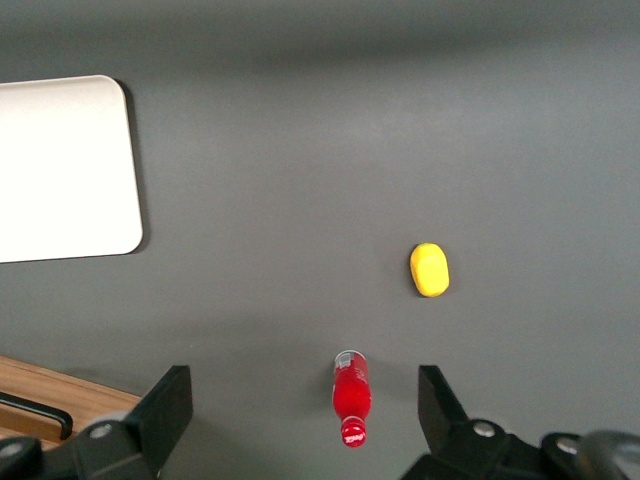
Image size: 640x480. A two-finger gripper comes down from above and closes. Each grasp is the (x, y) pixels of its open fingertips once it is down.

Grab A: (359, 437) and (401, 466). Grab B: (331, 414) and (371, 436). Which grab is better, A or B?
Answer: B

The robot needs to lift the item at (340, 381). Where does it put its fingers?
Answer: [[331, 418], [371, 414]]

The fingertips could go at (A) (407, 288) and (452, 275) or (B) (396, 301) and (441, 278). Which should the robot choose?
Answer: A

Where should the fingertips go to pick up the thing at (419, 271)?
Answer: [[404, 273], [449, 262]]

